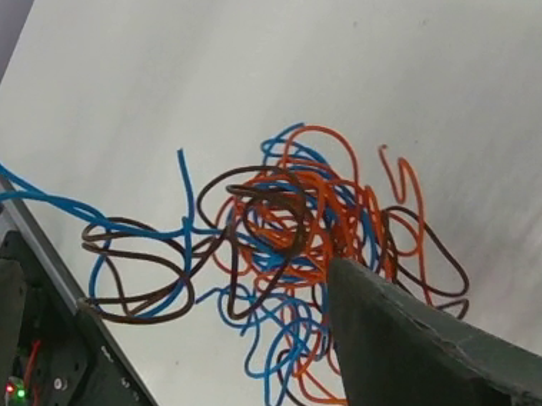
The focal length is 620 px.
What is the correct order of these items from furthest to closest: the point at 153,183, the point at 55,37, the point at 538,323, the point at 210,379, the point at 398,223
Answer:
the point at 55,37 > the point at 153,183 > the point at 210,379 > the point at 398,223 > the point at 538,323

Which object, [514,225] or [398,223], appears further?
[398,223]

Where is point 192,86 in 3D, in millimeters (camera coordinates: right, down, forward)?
(-58, -85, 444)

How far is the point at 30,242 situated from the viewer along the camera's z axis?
55.2 cm

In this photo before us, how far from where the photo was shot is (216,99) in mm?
423

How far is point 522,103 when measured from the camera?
0.951ft

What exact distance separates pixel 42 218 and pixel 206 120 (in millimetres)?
223

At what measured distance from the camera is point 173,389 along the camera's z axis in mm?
398

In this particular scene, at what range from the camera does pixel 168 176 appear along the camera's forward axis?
17.46 inches

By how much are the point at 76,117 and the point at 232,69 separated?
19.8cm

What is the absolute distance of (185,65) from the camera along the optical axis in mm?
454

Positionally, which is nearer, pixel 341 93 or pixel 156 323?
pixel 341 93

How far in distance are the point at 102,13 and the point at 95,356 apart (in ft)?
1.008

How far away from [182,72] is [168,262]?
0.142m

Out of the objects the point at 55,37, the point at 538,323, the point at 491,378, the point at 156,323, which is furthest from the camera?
the point at 55,37

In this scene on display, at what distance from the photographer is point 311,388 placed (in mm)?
332

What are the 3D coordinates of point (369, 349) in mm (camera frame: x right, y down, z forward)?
(18, 27, 118)

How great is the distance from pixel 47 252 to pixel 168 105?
0.184m

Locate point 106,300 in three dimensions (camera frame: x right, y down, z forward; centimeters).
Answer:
(-12.5, 7.4, 45.6)

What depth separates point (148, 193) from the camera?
0.455 metres

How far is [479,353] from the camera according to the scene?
0.303 feet

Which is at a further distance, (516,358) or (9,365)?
(9,365)

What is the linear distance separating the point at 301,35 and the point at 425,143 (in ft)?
0.377
